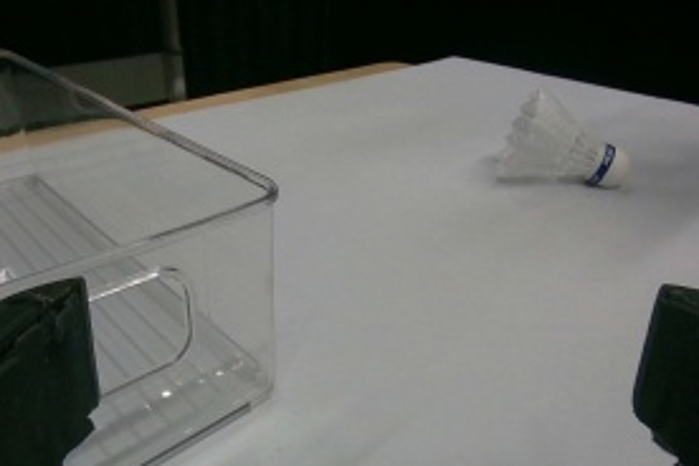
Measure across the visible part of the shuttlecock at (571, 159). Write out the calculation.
Actual size ≈ 8.0 cm
Endpoints: (509, 129), (618, 183)
Size in pixels = √((618 − 509)² + (183 − 129)²) = 122 px
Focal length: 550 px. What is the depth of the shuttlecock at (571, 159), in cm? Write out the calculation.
Depth = focal length × actual size / size in pixels = 550 × 8.0 / 122 = 36.1 cm
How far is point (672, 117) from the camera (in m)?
0.508
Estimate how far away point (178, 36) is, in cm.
142.1
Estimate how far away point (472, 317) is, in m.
0.241
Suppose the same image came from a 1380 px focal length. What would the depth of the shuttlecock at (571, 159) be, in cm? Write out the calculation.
Depth = focal length × actual size / size in pixels = 1380 × 8.0 / 122 = 90.5 cm
